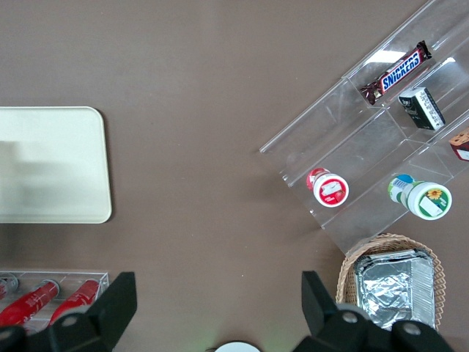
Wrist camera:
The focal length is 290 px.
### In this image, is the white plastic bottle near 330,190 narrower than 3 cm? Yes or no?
no

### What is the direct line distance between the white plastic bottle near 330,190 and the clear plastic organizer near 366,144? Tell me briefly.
approx 23.7 cm

